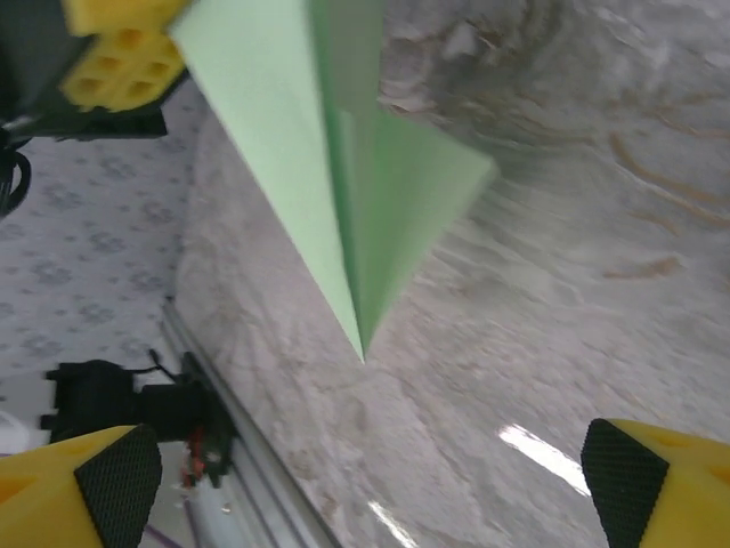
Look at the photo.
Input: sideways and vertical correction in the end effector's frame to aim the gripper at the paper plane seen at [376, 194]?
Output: Right: 0.3cm, up: 2.6cm
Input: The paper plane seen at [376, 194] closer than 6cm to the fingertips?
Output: No
